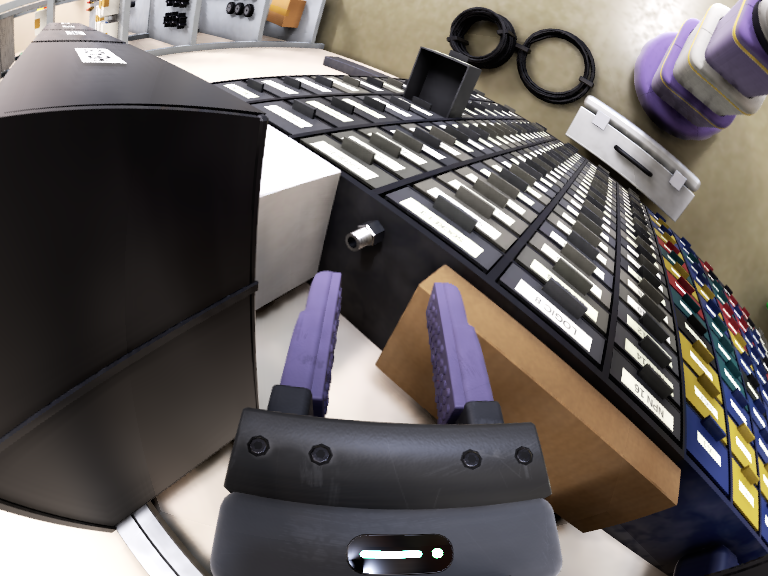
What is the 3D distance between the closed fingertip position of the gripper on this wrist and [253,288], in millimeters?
57

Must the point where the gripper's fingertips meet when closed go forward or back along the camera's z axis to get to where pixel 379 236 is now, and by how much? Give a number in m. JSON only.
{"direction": "forward", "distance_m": 0.154}

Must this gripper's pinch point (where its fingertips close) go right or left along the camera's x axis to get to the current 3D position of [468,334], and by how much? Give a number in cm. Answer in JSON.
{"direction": "right", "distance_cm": 2.7}

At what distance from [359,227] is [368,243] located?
1.7 centimetres

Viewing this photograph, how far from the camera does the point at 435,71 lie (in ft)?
1.930

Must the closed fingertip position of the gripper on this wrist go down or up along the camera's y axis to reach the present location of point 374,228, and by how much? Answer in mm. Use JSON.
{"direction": "up", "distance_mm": 53}

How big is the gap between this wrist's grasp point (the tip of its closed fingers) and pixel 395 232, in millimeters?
159

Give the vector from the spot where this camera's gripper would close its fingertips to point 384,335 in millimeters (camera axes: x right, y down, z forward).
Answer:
(0, 49, 224)

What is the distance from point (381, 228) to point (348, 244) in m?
0.033

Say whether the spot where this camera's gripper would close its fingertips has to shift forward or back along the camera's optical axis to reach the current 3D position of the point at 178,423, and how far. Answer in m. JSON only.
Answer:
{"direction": "forward", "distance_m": 0.021}

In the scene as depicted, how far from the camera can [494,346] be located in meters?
0.218

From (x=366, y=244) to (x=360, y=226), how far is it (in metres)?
0.017

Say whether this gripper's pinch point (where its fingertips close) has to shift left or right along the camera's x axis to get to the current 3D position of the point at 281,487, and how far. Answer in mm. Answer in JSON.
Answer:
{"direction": "left", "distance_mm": 20}

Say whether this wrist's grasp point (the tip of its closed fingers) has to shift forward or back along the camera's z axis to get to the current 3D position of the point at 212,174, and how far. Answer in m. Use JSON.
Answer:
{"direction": "back", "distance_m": 0.047}

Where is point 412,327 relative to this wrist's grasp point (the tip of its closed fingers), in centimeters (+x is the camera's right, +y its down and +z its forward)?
(2.2, 2.9, 13.0)

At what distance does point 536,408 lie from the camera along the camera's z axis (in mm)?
215

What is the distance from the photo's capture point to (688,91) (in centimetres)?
50.9

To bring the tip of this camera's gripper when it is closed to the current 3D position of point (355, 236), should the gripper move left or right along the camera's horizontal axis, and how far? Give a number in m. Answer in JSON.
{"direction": "left", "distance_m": 0.024}

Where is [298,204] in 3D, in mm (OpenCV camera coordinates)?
(-73, -72, 271)

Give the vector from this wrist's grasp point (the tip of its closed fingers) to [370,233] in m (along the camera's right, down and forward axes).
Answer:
(-0.012, -0.048, 0.147)
